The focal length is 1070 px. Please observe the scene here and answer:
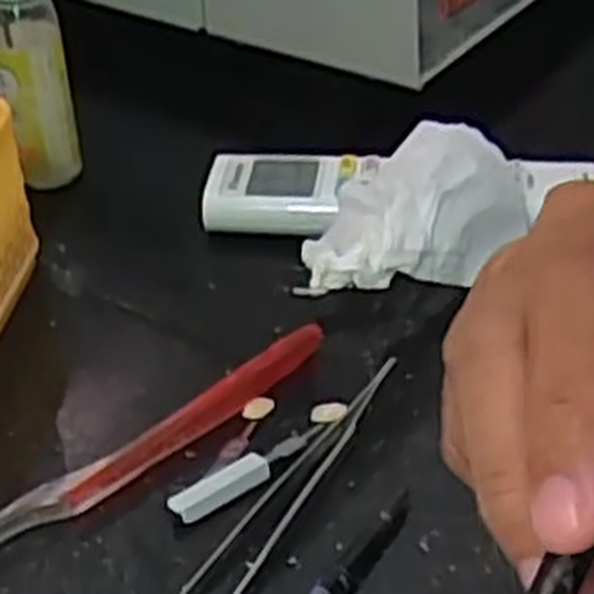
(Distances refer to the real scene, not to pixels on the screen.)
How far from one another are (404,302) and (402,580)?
0.139 metres

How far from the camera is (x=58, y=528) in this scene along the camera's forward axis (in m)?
0.310

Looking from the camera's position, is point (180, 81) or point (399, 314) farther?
point (180, 81)

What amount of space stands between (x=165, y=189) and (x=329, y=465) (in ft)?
1.169

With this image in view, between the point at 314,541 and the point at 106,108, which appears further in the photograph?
the point at 106,108

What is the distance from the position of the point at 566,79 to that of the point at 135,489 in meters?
0.487

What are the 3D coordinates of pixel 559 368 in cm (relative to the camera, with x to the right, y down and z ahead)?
(4.2, 1.2, 17.6)

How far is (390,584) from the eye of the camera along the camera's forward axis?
292 mm

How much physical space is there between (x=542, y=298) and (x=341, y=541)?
0.140m

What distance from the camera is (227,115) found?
24.29 inches

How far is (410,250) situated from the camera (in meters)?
0.393

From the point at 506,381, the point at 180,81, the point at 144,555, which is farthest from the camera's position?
the point at 180,81

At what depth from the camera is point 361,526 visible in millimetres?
309

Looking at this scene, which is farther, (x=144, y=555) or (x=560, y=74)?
(x=560, y=74)

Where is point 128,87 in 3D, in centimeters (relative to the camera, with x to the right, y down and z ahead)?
(-9.7, -11.8, 62.9)

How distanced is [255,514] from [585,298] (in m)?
0.158

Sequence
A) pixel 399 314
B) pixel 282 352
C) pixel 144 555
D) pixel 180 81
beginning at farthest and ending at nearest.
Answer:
pixel 180 81 > pixel 399 314 > pixel 282 352 > pixel 144 555

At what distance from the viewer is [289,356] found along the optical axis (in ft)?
1.200

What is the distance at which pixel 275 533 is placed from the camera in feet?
1.001

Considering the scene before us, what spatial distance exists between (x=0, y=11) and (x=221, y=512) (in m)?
0.267

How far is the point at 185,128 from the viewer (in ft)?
2.062

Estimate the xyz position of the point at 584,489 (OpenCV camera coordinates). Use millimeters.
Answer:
(45, 30, 168)

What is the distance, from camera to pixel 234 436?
0.341 meters
